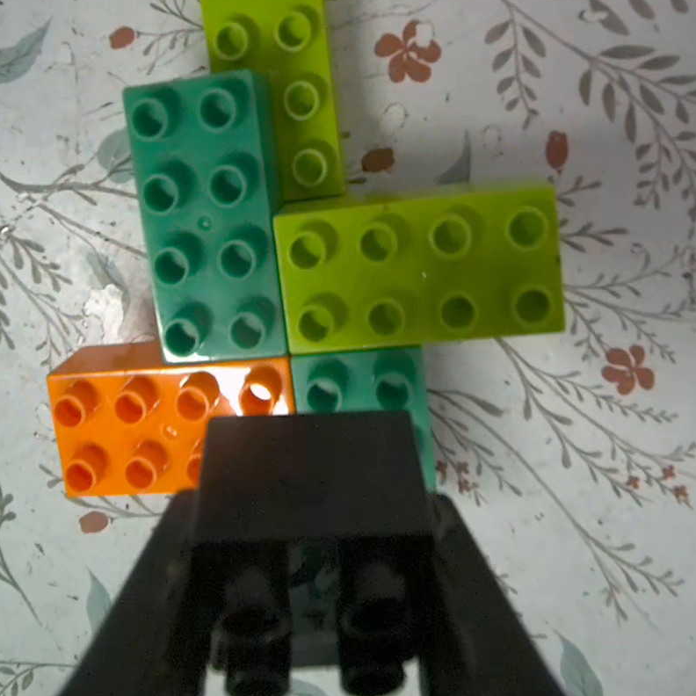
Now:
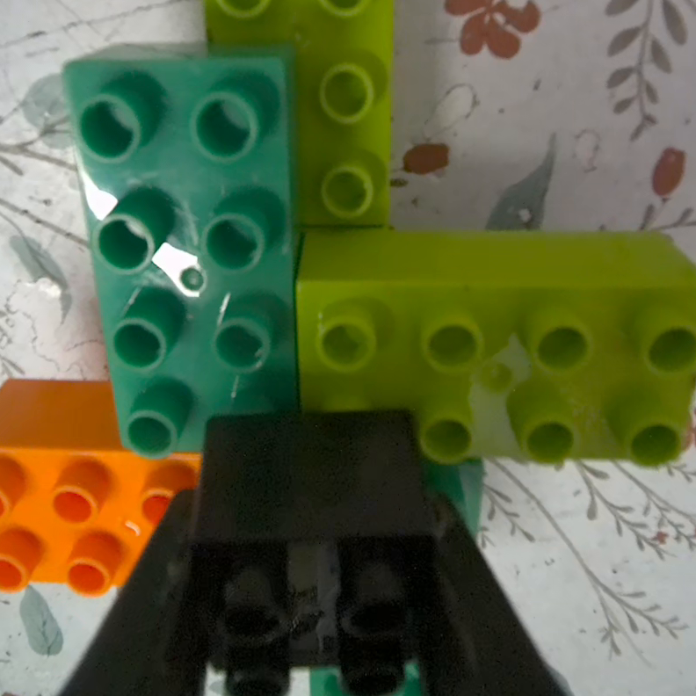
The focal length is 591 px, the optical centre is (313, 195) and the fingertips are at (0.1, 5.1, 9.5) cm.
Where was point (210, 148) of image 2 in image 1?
[208, 124]
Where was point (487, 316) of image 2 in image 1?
[398, 223]
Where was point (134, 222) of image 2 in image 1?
[166, 180]
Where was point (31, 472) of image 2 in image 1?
[100, 390]
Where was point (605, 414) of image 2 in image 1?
[492, 295]
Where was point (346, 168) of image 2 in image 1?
[307, 151]
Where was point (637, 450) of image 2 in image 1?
[522, 313]
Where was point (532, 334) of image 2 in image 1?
[429, 231]
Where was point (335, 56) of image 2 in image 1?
[292, 77]
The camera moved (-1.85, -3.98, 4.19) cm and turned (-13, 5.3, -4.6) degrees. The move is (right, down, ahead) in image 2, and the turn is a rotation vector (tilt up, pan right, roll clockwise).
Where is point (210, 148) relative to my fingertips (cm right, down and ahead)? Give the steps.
Same point in image 1: (208, 124)
Lens distortion: small
With the camera's turn undone = (208, 124) rotated by (13, -5.3, 4.6) degrees = (155, -33)
Shift in y = -33 − 148 = -181 px
Pixels from centre = -33 − 195 = -228 px
Depth = (focal length × move down − pixels from centre × move ahead) ÷ shift = (591 × (-3.98) − (-228) × 4.19) ÷ (-181) = (-2352.18 − (-955.32)) ÷ (-181) = -1396.86 ÷ (-181) = 7.7 cm
Right of the camera = (x − centre x) × depth ÷ focal length = (210 − 313) × 7.7 ÷ 591 = -1.3 cm
Down from the camera = (y − centre y) × depth ÷ focal length = (148 − 195) × 7.7 ÷ 591 = -0.6 cm
Offset = (right, down, depth) − fingertips = (-1.3, -0.6, 7.7) − (0.1, 5.1, 9.5) = (-1.4, -5.7, -1.8) cm
Would closing now pinch that exact spot? no
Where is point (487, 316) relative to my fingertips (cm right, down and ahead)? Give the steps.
Same point in image 1: (398, 223)
Lens distortion: small
With the camera's turn undone = (398, 223) rotated by (13, -5.3, 4.6) degrees = (346, 93)
Shift in y = 93 − 316 = -223 px
Pixels from centre = 93 − 195 = -102 px
Depth = (focal length × move down − pixels from centre × move ahead) ÷ shift = (591 × (-3.98) − (-102) × 4.19) ÷ (-223) = (-2352.18 − (-427.38)) ÷ (-223) = -1924.8 ÷ (-223) = 8.6 cm
Right of the camera = (x − centre x) × depth ÷ focal length = (487 − 313) × 8.6 ÷ 591 = 2.5 cm
Down from the camera = (y − centre y) × depth ÷ focal length = (316 − 195) × 8.6 ÷ 591 = 1.8 cm
Offset = (right, down, depth) − fingertips = (2.5, 1.8, 8.6) − (0.1, 5.1, 9.5) = (2.4, -3.3, -0.9) cm
Would closing now pinch that exact spot? no
